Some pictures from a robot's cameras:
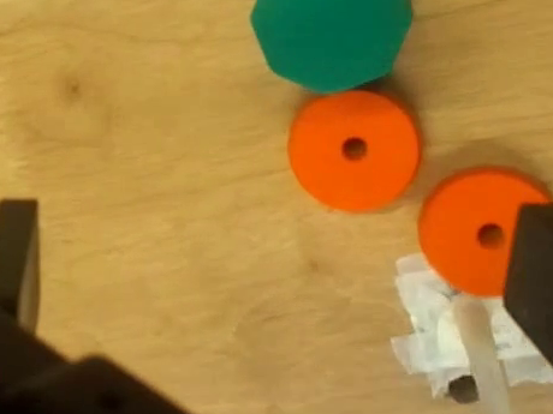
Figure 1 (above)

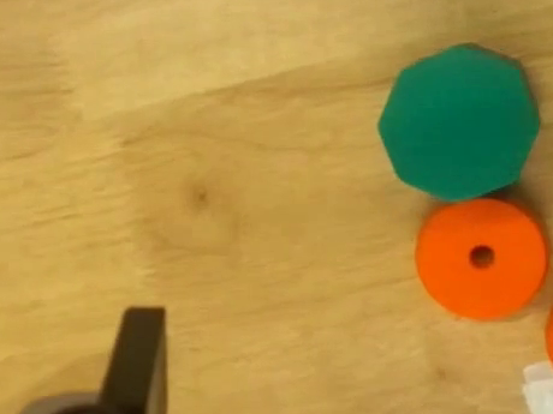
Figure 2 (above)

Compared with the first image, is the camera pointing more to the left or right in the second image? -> left
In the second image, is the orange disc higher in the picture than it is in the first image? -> no
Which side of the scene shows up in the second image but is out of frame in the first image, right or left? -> left
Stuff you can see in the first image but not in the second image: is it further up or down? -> down
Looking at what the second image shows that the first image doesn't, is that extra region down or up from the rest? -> up
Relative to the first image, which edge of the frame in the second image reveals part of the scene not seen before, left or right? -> left
